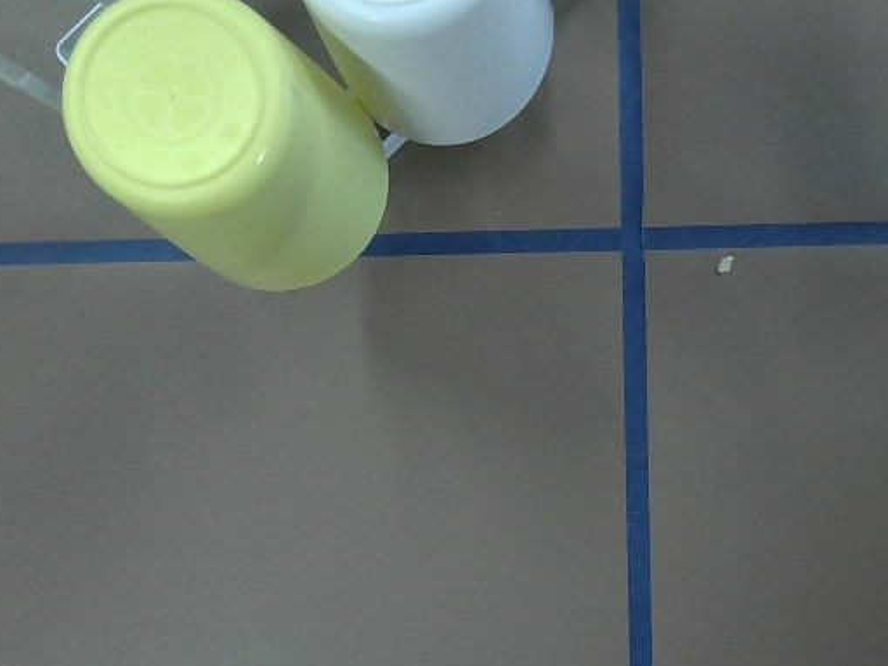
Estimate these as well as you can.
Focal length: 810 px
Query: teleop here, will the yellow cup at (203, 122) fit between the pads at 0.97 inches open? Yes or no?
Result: no
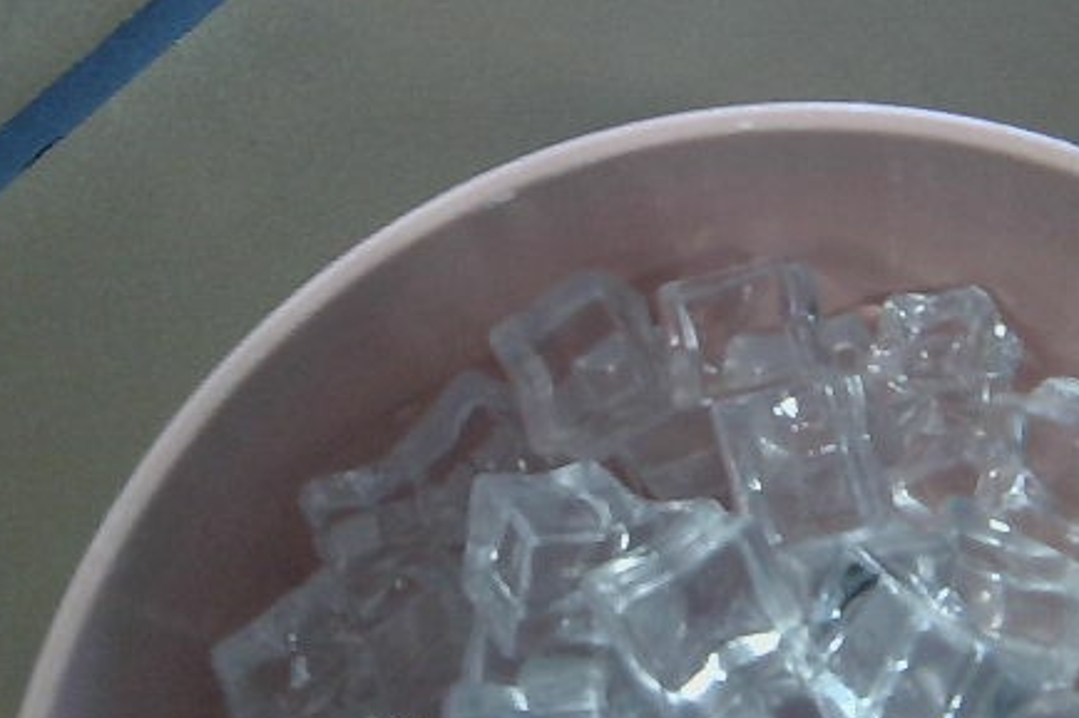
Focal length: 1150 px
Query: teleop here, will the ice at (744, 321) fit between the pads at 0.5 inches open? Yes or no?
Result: no
